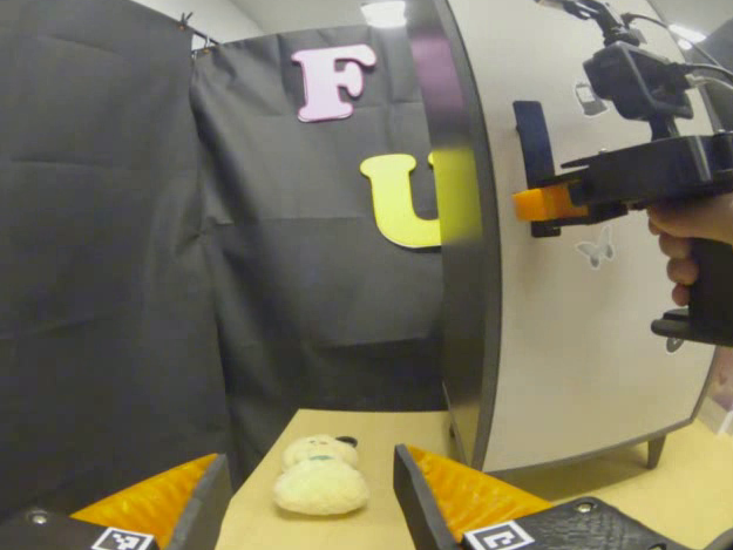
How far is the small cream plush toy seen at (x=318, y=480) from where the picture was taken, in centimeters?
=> 50.6
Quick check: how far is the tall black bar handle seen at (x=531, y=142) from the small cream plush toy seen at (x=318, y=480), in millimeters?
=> 586
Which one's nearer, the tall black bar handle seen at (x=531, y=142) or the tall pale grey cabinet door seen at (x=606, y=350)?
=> tall black bar handle
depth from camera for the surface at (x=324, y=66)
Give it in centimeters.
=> 108.0
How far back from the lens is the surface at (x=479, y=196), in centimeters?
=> 37.3
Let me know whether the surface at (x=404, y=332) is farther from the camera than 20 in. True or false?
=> True.
